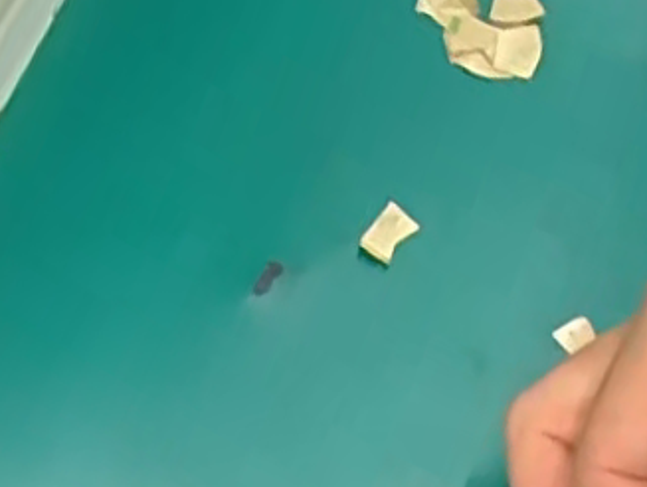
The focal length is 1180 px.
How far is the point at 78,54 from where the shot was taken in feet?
1.234

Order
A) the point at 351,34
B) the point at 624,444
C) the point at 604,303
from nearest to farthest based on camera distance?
the point at 624,444 → the point at 604,303 → the point at 351,34

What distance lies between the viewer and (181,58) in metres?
0.374

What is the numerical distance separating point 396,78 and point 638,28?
0.088 m

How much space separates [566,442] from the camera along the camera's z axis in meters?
0.270

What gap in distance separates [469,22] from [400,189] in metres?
0.062

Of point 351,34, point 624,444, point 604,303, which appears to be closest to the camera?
point 624,444

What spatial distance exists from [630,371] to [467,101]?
151 millimetres

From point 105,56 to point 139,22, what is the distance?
1.6 cm

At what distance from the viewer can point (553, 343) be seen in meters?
0.339

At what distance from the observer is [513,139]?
374mm

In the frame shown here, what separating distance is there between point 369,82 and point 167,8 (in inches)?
2.72

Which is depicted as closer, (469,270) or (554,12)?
(469,270)

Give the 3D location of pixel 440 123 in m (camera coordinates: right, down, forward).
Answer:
(0.037, -0.037, 0.370)

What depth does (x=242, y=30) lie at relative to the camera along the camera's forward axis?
1.250ft

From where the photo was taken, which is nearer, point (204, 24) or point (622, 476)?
point (622, 476)

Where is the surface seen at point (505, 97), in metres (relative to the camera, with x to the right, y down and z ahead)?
(0.058, -0.046, 0.378)

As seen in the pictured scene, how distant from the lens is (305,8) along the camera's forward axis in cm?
38.6

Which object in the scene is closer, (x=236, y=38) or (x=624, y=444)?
(x=624, y=444)

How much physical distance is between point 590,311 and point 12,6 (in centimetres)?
20.5

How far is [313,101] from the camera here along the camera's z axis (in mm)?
373

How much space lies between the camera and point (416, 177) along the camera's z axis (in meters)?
0.362

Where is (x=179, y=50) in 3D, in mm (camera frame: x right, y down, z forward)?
(-46, -61, 375)
